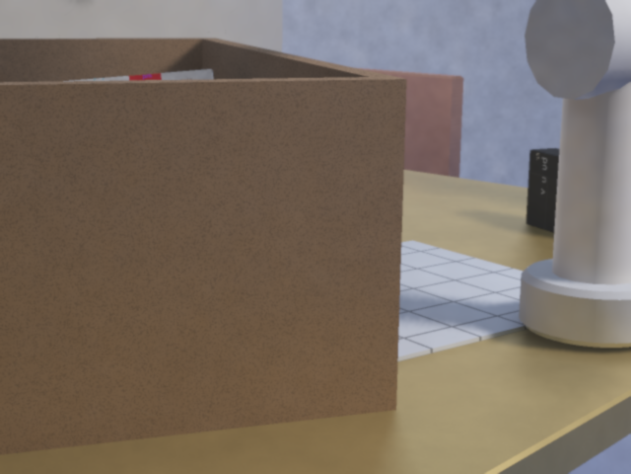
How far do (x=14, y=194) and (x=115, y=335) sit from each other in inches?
3.20

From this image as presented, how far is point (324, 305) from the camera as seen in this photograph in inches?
21.77

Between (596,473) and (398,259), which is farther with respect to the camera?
(596,473)

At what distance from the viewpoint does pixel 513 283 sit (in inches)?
32.10

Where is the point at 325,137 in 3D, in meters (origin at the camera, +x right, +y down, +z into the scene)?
(0.005, -0.047, 0.534)

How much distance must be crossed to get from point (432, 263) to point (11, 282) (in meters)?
0.435

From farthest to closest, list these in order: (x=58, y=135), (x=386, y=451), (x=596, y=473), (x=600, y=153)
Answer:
(x=596, y=473)
(x=600, y=153)
(x=386, y=451)
(x=58, y=135)

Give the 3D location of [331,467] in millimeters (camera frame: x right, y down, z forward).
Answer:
(7, 105, 509)

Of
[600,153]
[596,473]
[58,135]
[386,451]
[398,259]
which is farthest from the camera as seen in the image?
[596,473]

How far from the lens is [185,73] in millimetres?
736

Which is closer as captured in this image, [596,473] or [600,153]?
[600,153]

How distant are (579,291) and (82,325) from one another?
307 mm

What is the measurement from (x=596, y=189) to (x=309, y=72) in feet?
0.613

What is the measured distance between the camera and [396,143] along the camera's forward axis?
0.547m

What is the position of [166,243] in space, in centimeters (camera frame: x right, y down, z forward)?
(-7.0, 0.3, 52.1)

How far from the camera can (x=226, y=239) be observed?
1.737 ft

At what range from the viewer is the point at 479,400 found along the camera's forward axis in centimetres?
59.3

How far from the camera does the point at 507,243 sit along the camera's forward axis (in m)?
0.956

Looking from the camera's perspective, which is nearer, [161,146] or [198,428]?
[161,146]

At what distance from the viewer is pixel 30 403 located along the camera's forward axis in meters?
0.516

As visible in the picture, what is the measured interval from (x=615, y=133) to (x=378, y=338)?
0.207 meters

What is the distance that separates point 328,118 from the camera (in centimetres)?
53.3

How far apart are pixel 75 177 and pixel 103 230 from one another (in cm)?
2.8
